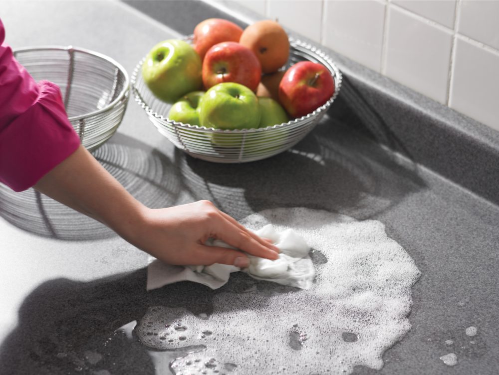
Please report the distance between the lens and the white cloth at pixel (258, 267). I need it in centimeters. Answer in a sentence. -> In this image, the depth of the white cloth at pixel (258, 267) is roughly 105 centimetres.
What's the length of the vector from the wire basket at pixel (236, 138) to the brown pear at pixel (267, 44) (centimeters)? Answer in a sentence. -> Taking depth into account, the wire basket at pixel (236, 138) and the brown pear at pixel (267, 44) are 14 centimetres apart.
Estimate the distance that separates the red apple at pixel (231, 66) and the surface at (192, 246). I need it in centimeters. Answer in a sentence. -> Measured in 3D, the distance from the red apple at pixel (231, 66) to the surface at (192, 246) is 27 centimetres.
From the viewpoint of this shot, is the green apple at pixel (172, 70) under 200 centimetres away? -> yep
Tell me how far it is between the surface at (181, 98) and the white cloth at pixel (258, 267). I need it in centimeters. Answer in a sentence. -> Going straight from the surface at (181, 98) to the white cloth at pixel (258, 267) covers 28 centimetres.
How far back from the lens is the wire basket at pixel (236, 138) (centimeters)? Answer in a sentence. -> The camera is separated from the wire basket at pixel (236, 138) by 116 centimetres.
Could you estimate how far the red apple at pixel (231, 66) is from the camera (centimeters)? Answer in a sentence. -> From the viewpoint of this photo, the red apple at pixel (231, 66) is 118 centimetres away.
